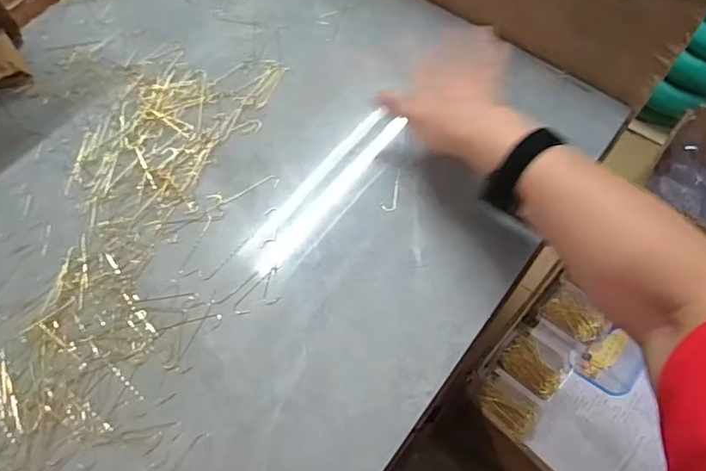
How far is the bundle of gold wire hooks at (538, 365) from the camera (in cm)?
62.0
